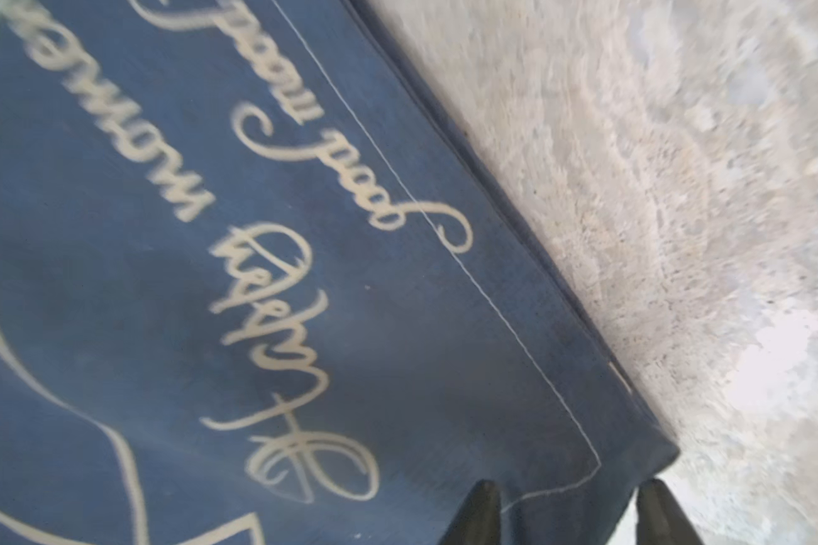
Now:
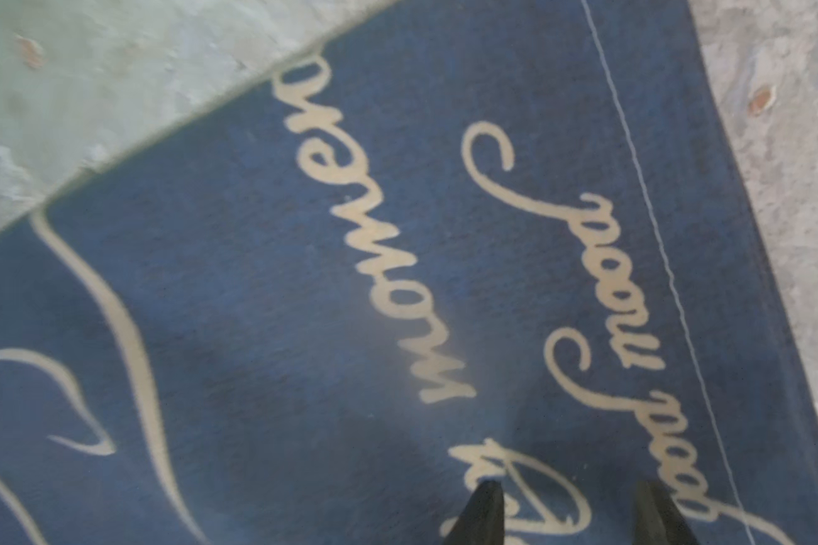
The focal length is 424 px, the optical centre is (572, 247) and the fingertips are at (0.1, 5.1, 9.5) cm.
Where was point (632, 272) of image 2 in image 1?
[277, 49]
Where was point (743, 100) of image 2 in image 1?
out of view
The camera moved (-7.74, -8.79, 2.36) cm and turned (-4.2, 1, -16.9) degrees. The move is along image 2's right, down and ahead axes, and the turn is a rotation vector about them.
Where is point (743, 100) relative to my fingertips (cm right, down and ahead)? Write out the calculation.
Match in image 1: out of view, so can't triangulate
Depth by eye ~ 8.8 cm
Right of the camera ~ 3.6 cm
Down from the camera ~ -2.9 cm
From the fingertips = (right, down, depth) - fingertips = (3.6, -2.9, 8.8) - (0.1, 5.1, 9.5) = (3.5, -8.0, -0.7) cm
Is that point where the fingertips would close? no
